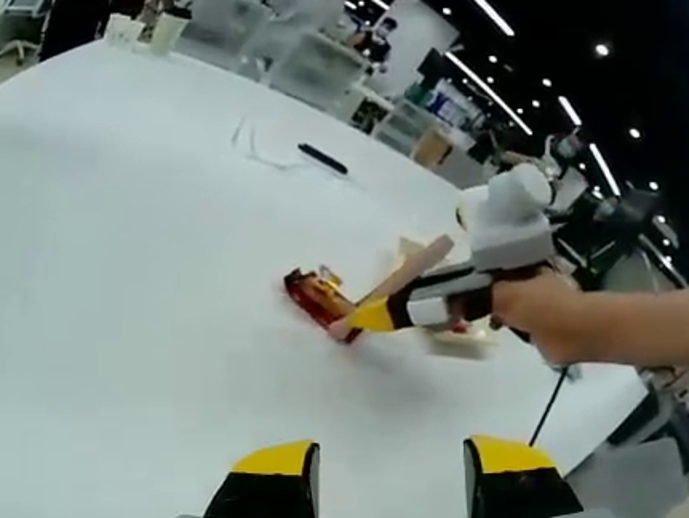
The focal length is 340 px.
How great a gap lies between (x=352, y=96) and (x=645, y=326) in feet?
9.79

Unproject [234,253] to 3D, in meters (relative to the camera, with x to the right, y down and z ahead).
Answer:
(-0.115, -0.007, 0.340)

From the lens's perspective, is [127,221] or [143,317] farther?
[127,221]

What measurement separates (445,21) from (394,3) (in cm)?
89.2

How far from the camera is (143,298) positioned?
23.8 cm

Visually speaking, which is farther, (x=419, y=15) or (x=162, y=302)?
(x=419, y=15)

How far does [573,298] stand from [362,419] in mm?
199

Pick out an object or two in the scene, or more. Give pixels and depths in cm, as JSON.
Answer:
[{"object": "packet", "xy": [314, 290], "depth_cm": 32.6}, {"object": "tray", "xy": [469, 339], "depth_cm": 41.1}]

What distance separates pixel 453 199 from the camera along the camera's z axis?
3.981 ft

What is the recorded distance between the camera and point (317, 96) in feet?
5.95

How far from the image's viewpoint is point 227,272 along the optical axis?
31.5 cm

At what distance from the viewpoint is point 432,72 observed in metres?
3.54

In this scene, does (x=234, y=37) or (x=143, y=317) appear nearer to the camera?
(x=143, y=317)

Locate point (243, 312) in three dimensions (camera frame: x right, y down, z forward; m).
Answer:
(-0.090, 0.046, 0.289)

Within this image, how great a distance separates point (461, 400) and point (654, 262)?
597.7 cm

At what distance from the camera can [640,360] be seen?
0.18 metres

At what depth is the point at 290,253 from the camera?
0.39 m

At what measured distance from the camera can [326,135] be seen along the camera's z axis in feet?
2.94
